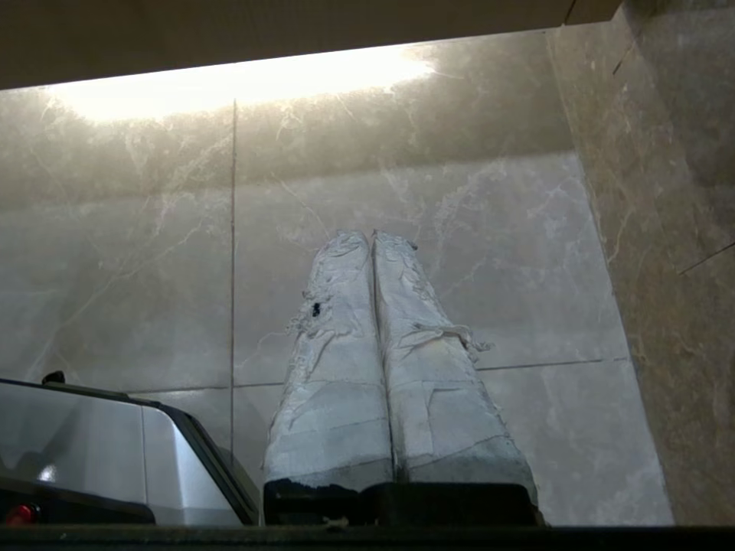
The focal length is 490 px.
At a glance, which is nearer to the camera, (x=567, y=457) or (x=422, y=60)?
(x=567, y=457)

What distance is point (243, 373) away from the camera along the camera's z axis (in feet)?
2.287

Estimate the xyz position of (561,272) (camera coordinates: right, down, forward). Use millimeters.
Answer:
(280, -4, 741)

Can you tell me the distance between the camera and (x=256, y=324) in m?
0.720

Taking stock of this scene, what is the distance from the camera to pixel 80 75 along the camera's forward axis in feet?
2.036

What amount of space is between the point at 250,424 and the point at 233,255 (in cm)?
25.7

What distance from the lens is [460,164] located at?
0.805 meters

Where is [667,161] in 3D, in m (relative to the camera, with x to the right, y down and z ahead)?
(0.338, -0.130, 0.585)

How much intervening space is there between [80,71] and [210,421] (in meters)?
0.501

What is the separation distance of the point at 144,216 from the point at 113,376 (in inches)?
10.20

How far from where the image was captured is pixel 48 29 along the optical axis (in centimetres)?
54.9

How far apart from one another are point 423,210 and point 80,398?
534 mm

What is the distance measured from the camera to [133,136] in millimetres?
832

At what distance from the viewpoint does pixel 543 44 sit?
889mm

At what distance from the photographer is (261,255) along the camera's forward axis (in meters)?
0.756

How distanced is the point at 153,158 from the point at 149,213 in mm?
106

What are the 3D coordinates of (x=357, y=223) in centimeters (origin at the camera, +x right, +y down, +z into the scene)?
(-1.8, -8.1, 77.9)

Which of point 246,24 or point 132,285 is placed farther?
point 132,285

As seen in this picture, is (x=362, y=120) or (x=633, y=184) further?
(x=362, y=120)

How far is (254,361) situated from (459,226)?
36.8 cm

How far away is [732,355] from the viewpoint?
1.682 feet
